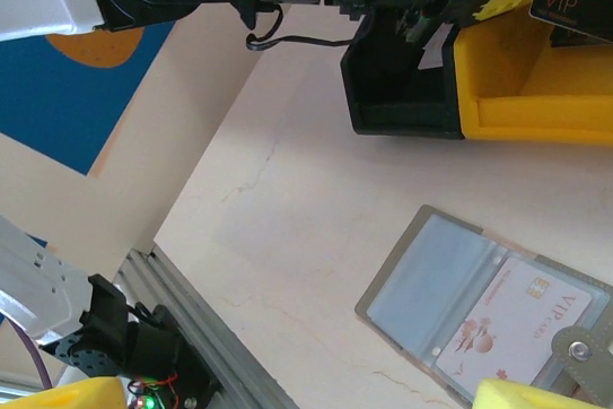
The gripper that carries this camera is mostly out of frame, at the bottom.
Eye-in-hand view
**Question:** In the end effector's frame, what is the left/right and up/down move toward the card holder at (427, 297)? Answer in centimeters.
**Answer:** right 9.2 and down 10.6

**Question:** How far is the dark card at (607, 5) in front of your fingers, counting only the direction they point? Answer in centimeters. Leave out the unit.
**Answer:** 25.9

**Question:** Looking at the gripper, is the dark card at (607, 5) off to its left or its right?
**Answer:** right

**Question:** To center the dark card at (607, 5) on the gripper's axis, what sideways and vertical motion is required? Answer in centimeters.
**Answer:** right 20.1 and up 8.1

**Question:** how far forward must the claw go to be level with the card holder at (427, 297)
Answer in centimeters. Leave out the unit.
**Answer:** 19.8

